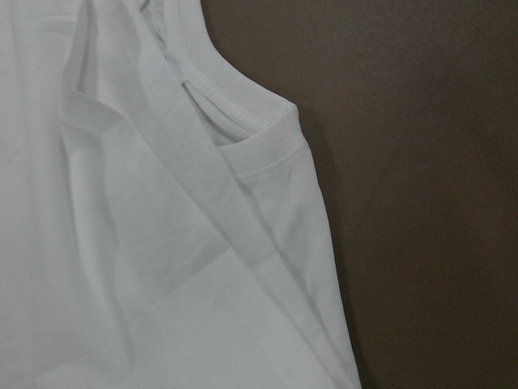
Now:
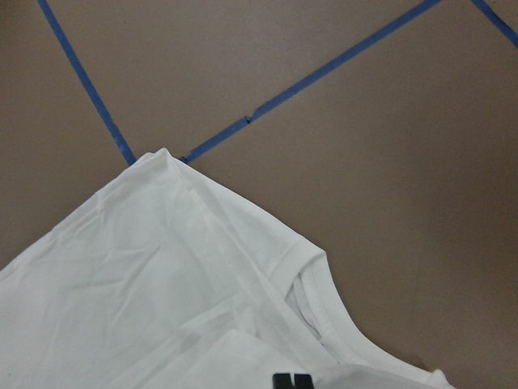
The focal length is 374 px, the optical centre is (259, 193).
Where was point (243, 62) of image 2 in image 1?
out of view
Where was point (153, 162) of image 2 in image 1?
out of view
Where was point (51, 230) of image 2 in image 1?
out of view
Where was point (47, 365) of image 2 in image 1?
out of view
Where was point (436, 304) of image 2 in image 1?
[397, 230]
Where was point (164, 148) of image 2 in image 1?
out of view
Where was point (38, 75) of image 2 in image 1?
out of view
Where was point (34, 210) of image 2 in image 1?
out of view
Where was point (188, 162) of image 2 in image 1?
out of view
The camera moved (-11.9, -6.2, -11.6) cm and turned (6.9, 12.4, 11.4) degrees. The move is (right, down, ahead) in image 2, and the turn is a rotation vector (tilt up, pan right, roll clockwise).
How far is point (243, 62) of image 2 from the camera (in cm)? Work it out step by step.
In image 1: out of view, so can't triangulate
Depth by eye ≈ 40.1 cm
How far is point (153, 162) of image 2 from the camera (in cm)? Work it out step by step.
In image 1: out of view, so can't triangulate
Depth by eye ≈ 38.5 cm
